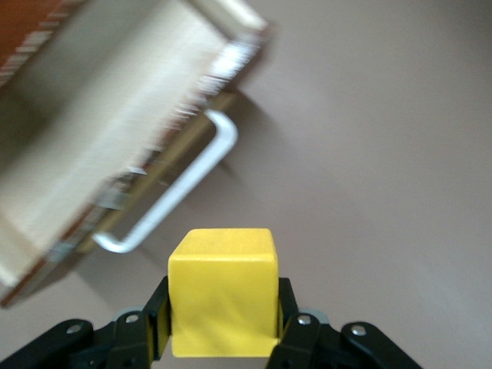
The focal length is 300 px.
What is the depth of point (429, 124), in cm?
41.0
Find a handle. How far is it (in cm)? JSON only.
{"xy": [224, 138], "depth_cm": 27.1}
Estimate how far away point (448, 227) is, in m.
0.409
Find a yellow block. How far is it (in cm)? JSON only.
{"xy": [223, 270], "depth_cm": 12.9}
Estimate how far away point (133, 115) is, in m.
0.309
